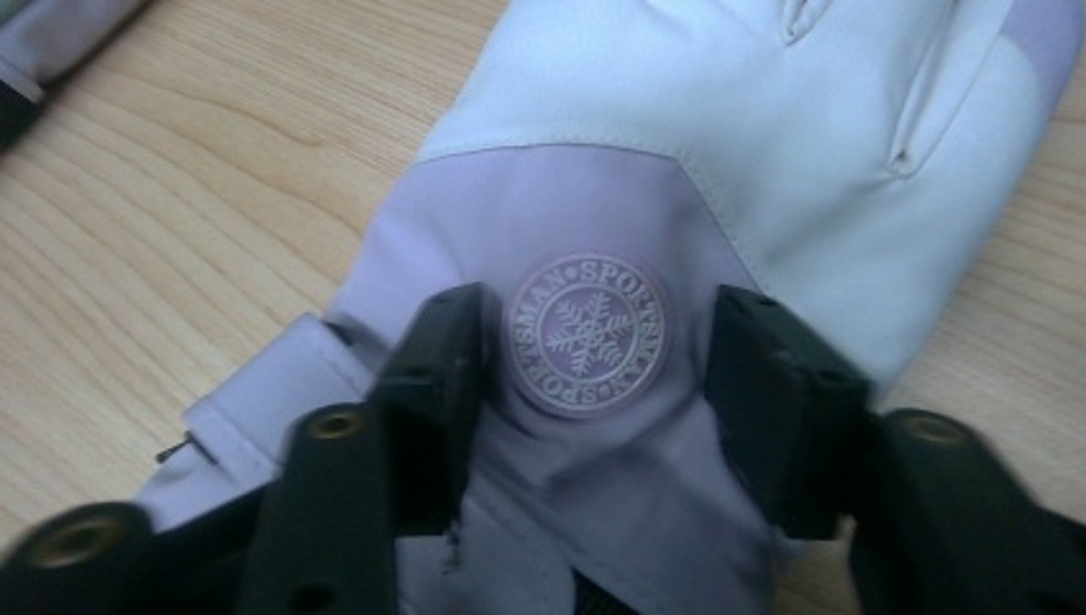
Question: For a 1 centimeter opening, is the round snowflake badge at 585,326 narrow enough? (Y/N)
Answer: N

